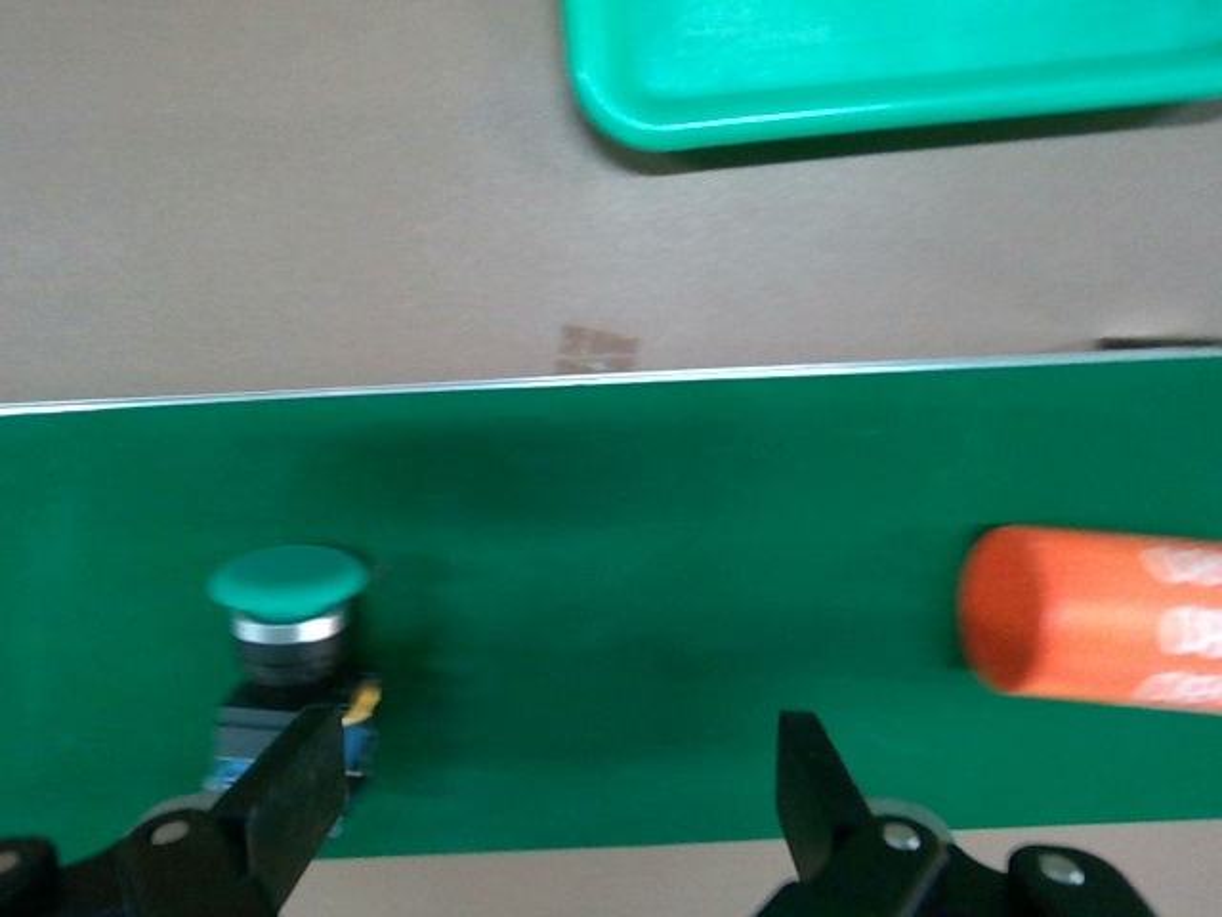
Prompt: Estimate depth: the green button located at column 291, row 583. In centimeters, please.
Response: 21 cm or so.

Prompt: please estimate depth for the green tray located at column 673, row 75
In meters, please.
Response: 0.26 m.

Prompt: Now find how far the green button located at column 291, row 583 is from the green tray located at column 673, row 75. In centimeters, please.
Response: Straight line: 21 cm.

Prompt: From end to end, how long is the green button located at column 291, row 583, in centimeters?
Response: I'd guess 4 cm.

